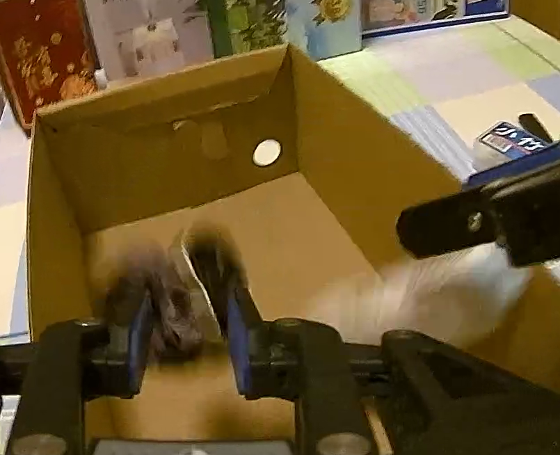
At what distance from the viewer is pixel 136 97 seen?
37.6 centimetres

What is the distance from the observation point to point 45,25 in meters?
0.510

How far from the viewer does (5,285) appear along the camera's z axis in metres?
0.397

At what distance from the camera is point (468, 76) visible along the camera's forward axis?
0.606m

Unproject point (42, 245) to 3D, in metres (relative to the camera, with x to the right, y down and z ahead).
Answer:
(-0.131, 0.012, 0.268)

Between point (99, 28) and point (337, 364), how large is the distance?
0.544 metres

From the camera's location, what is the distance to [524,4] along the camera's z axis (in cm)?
86.3

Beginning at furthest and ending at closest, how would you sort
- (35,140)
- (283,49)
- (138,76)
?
(138,76)
(283,49)
(35,140)

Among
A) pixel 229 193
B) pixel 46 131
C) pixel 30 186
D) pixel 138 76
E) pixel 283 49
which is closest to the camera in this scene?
pixel 30 186

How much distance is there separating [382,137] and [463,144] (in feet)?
0.749

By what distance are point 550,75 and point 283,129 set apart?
1.323 ft

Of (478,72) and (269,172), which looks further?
(478,72)

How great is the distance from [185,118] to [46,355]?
1.096ft

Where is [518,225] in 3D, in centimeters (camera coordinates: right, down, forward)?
(5.8, 0.1, 11.6)

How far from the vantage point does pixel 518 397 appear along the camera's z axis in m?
0.073

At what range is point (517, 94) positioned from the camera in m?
0.566

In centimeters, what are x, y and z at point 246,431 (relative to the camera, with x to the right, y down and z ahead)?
(-1.6, 12.0, 28.8)

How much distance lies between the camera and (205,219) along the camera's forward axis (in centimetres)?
44.7

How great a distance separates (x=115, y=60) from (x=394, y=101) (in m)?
0.327

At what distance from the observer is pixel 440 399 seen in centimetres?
7.6

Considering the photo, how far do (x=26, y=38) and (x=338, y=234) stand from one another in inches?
15.87

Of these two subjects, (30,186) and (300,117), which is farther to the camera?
(300,117)

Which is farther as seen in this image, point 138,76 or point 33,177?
point 138,76
